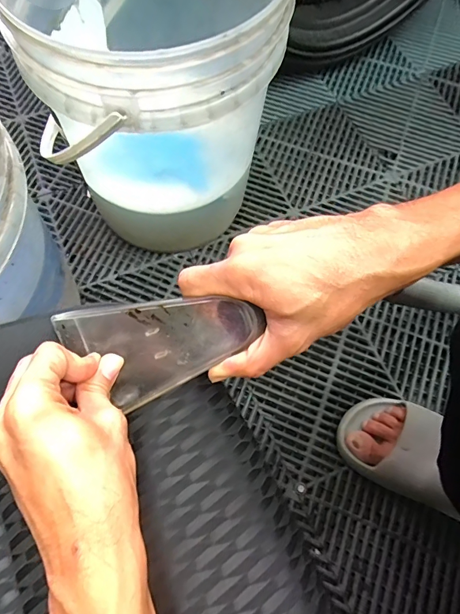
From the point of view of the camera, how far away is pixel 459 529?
55.9 centimetres

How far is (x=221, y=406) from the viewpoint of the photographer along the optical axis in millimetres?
320

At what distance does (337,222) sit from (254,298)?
7.4cm

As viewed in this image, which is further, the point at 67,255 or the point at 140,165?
the point at 67,255

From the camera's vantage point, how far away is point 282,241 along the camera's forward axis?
26.7cm

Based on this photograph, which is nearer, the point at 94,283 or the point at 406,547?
the point at 406,547

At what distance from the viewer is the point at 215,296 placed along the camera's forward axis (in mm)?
267

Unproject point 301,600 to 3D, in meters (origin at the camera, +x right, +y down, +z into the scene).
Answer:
(0.046, 0.194, 0.280)

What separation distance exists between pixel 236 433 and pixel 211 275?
0.128 m

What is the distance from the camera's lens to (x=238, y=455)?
307mm

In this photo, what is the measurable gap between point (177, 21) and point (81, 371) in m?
0.536

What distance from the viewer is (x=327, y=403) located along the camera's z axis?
2.023 feet

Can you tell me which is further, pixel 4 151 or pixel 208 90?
pixel 208 90

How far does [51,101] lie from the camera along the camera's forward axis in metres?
0.390

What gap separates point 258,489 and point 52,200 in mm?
618

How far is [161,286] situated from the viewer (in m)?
0.664

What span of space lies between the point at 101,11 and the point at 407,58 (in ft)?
2.127

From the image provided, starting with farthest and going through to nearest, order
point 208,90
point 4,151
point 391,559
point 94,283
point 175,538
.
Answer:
1. point 94,283
2. point 391,559
3. point 208,90
4. point 4,151
5. point 175,538

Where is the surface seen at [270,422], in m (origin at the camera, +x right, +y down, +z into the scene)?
(0.056, 0.167, 0.602)

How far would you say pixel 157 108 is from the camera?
0.382 metres

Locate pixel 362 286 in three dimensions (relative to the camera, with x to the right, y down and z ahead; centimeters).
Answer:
(8.0, -1.3, 25.5)

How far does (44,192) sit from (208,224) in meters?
0.326

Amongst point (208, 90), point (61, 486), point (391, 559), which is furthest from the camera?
point (391, 559)
